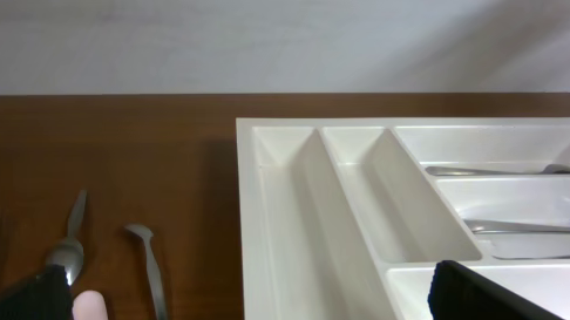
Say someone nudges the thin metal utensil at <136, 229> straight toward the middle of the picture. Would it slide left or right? Right.
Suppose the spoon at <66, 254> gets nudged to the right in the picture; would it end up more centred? Yes.
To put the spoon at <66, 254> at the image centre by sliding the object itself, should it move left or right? Right.
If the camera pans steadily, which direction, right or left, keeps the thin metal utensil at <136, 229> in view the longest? Left.
